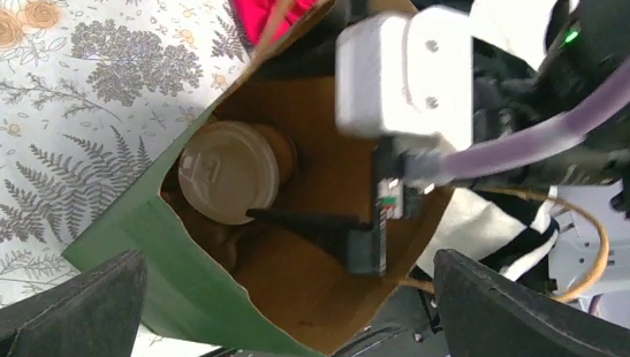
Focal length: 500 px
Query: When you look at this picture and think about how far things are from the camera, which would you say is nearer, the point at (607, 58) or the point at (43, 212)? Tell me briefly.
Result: The point at (607, 58) is the nearer one.
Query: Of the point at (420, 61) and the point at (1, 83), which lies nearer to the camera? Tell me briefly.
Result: That would be the point at (420, 61).
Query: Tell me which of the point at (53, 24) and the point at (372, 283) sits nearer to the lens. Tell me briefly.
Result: That's the point at (372, 283).
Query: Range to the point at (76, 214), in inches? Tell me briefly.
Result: 16.9in.
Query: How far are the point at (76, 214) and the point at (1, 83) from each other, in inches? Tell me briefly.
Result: The distance is about 5.1in.
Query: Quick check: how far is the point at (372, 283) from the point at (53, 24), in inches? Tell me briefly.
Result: Looks like 15.2in.
